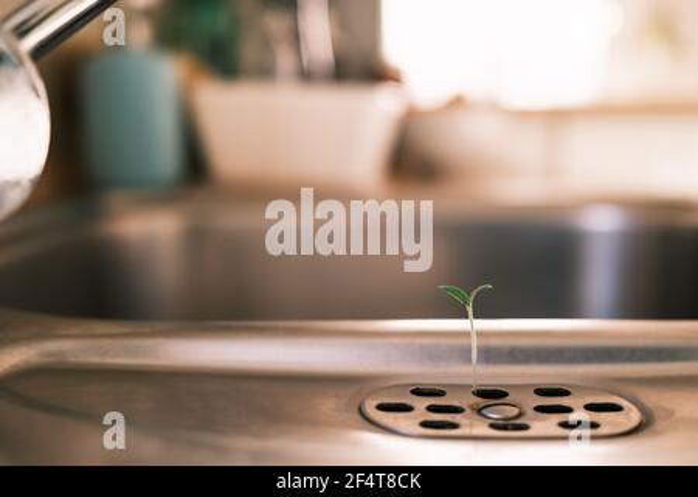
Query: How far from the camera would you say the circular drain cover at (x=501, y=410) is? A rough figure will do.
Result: It's 43 cm away.
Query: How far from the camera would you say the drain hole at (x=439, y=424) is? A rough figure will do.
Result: It's 41 cm away.
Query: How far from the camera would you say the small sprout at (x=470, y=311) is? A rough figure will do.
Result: It's 45 cm away.
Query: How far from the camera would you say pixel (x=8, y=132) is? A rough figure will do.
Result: It's 38 cm away.
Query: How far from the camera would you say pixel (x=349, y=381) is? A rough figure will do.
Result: It's 46 cm away.
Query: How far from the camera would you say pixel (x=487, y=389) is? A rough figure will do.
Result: It's 45 cm away.
